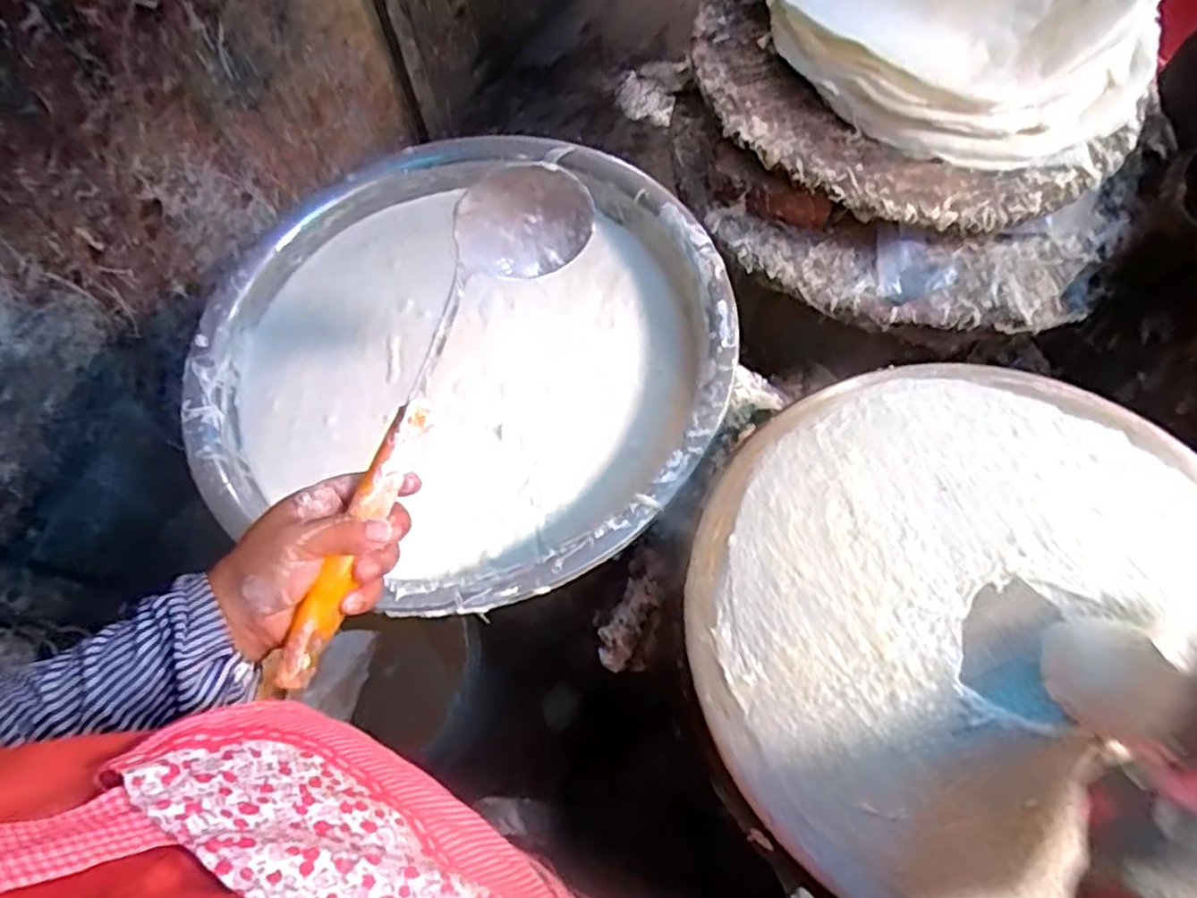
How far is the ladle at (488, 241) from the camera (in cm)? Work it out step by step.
Edges: (582, 182), (257, 696)
Real size ~ 37.5 cm
Size in the image = sqrt((582 - 257)**2 + (696 - 182)**2) = 608 px
Focal length ~ 700 px
Depth = focal length * real size / size in the image = 700 * 37.5 / 608 = 43.2 cm
